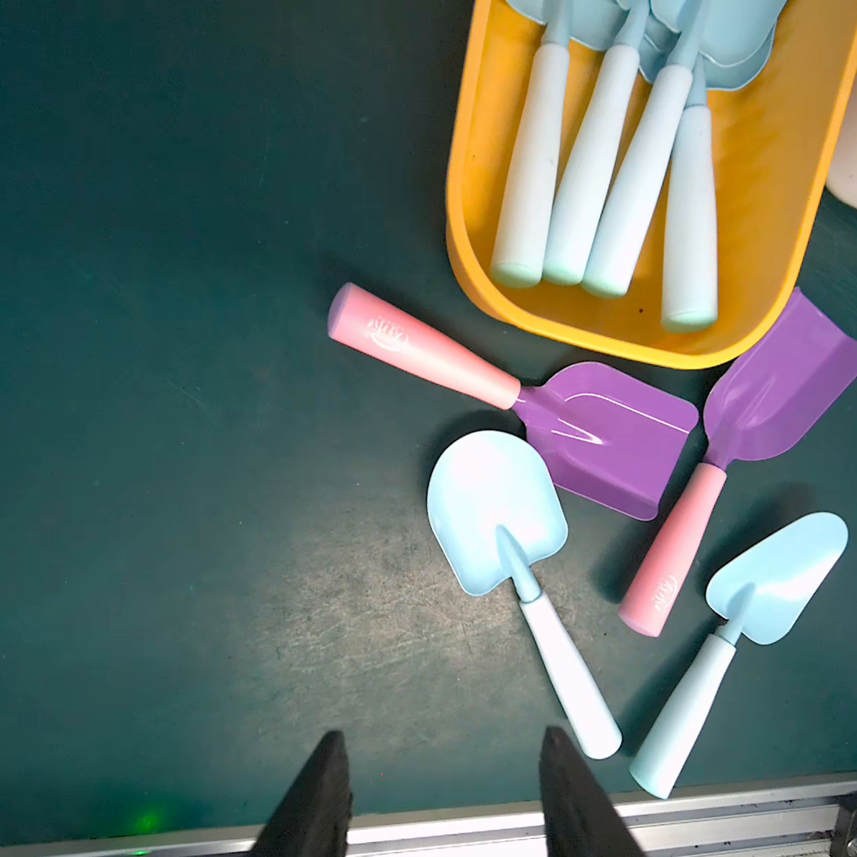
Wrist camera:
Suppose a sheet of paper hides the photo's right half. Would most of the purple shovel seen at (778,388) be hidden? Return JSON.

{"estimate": "yes"}

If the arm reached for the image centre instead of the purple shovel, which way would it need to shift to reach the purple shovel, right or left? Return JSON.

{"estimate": "right"}

